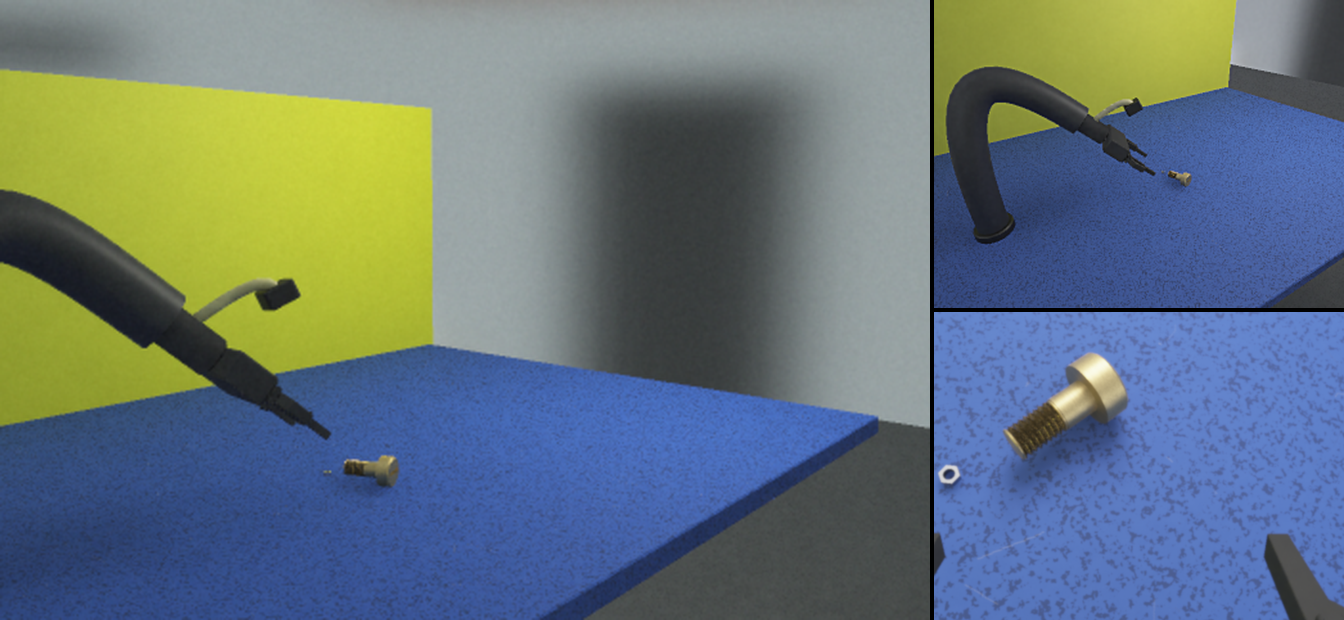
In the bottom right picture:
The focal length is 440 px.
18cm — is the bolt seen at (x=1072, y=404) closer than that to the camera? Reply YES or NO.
NO

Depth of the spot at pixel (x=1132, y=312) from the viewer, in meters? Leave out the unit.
0.292

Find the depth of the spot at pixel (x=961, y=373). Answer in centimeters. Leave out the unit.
26.2

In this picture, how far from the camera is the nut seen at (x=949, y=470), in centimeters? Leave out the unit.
23.8

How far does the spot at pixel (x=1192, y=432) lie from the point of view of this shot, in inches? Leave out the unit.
10.4

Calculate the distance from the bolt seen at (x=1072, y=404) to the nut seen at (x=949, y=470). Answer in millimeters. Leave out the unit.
76

